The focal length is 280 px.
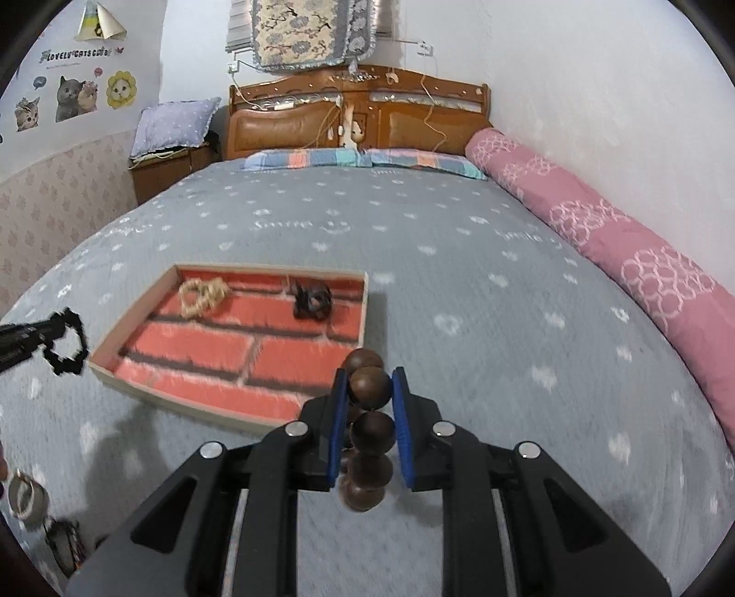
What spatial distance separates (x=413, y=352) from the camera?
318mm

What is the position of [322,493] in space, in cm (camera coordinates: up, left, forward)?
(-15.2, 3.6, 18.5)

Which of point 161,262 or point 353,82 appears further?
point 353,82

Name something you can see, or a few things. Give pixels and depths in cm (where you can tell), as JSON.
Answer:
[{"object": "brown wooden bead bracelet", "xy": [370, 432]}, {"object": "beige scrunchie", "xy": [202, 296], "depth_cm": 34.3}, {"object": "black scrunchie", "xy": [67, 342]}, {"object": "wooden headboard", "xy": [359, 115], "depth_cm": 150.5}, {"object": "shallow tray", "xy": [138, 308], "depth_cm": 31.1}, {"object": "pink rolled quilt", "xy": [620, 239]}]

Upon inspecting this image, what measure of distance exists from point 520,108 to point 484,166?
0.47m

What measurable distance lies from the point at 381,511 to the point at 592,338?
15.13 inches

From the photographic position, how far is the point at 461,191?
1008 mm

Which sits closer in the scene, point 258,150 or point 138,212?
point 138,212

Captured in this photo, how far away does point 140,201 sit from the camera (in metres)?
1.48

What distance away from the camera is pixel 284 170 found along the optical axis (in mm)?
1231

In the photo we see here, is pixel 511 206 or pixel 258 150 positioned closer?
pixel 511 206

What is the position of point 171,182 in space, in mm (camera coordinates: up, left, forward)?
(794, 1313, 1423)

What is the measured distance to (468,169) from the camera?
1292mm

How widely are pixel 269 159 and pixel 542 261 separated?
132.9cm

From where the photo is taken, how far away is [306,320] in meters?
0.35

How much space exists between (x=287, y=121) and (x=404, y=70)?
842 mm

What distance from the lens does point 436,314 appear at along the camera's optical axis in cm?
37.5

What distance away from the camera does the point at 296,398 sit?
0.847 ft
